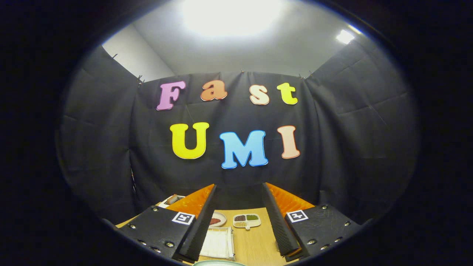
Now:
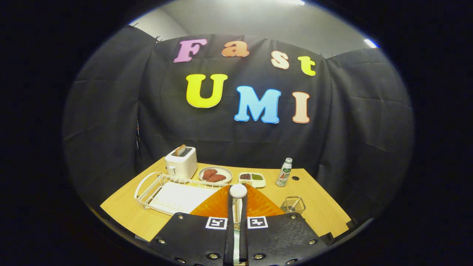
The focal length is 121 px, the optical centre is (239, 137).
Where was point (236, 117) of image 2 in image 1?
[224, 165]
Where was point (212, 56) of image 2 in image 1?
[192, 102]
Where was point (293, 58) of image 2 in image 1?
[272, 88]
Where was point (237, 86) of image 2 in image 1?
[220, 133]
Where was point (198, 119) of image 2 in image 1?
[187, 169]
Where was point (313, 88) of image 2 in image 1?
[297, 118]
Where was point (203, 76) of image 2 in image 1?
[185, 126]
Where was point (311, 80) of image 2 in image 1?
[294, 109]
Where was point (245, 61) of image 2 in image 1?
[224, 103]
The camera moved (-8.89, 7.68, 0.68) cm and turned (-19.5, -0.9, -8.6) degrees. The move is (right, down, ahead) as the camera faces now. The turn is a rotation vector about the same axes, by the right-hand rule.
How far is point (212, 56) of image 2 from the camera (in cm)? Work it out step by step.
In image 1: (192, 102)
Lens distortion: too large to triangulate
Estimated depth ~ 76.6 cm
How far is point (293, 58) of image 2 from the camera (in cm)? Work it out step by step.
In image 1: (272, 88)
Lens distortion: too large to triangulate
Estimated depth ~ 85.1 cm
